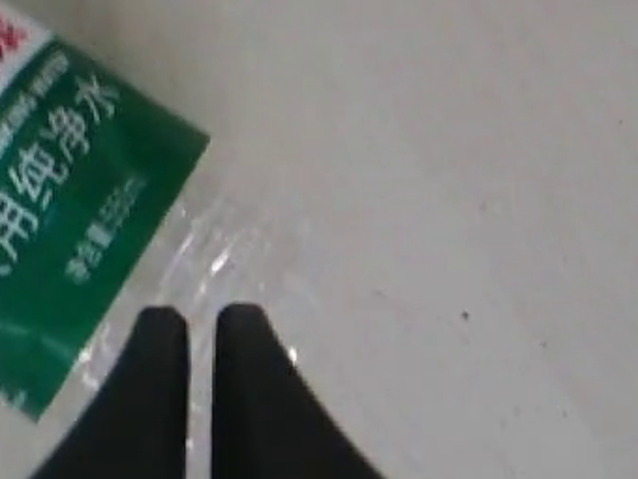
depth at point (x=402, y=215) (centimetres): 23.2
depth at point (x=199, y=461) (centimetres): 11.1
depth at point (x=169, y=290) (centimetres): 22.8
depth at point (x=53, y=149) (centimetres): 16.6
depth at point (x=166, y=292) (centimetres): 22.8
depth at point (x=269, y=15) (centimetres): 21.9
